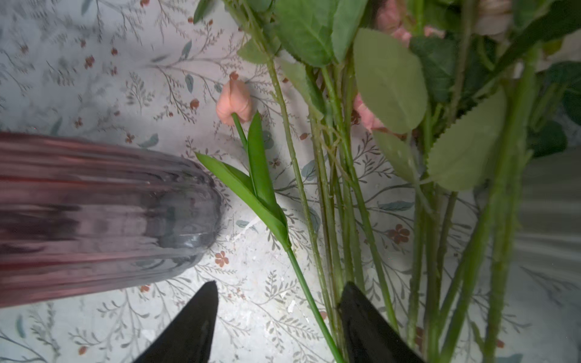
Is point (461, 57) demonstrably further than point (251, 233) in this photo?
No

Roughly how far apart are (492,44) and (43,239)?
261 mm

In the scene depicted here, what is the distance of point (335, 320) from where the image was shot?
156 millimetres

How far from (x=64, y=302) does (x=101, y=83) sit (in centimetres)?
24.6

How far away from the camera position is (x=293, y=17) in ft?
0.45

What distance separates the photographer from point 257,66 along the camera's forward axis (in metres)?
0.22

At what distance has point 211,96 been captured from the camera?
228mm

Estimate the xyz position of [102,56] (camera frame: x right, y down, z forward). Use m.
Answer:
(-0.234, -0.148, 0.267)

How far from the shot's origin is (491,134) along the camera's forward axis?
0.11 metres

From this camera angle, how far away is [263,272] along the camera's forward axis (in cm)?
18.9

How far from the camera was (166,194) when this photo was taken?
136 millimetres

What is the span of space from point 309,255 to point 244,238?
0.207 ft

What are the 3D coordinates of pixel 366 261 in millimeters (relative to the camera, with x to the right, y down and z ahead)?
(74, 68, 175)

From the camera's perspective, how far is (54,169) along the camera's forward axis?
9.0 centimetres

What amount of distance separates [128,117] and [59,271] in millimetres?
202

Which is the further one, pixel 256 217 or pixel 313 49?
pixel 256 217
